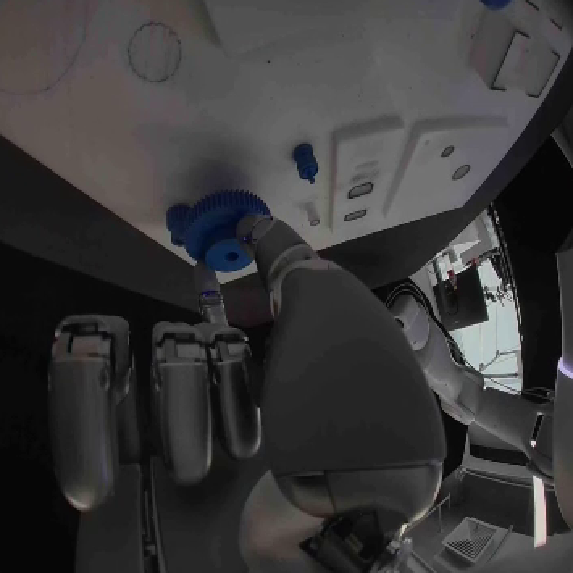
Is the surface at (273, 189) nearer the camera than the surface at (397, 220), or is it the reverse? Answer in a sentence. Of the surface at (273, 189) and the surface at (397, 220), the lower depth value goes to the surface at (273, 189).
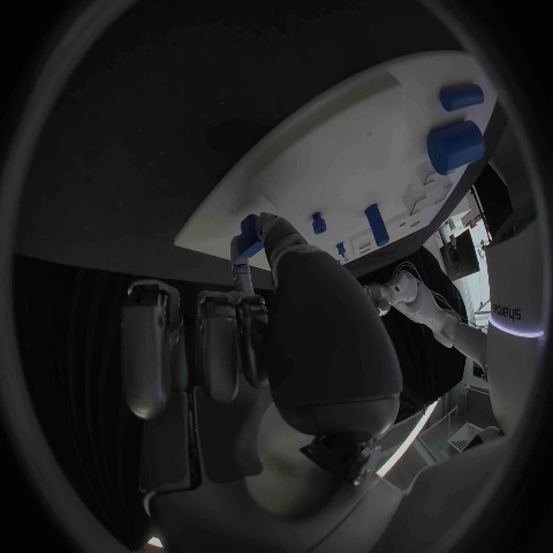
Is the board at (346, 138) nearer the camera than the surface at (232, 189), or is it the reverse? Answer in a sentence. Of the board at (346, 138) and the surface at (232, 189), the lower depth value goes to the board at (346, 138).
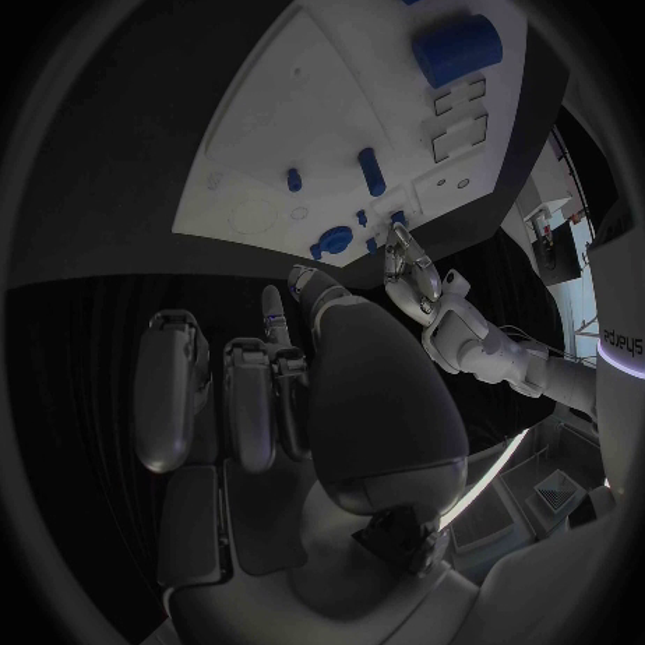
Is the surface at (325, 253) nearer the camera than the surface at (249, 147), or is it the reverse? Answer in a sentence. Of the surface at (325, 253) and the surface at (249, 147), the lower depth value goes to the surface at (249, 147).
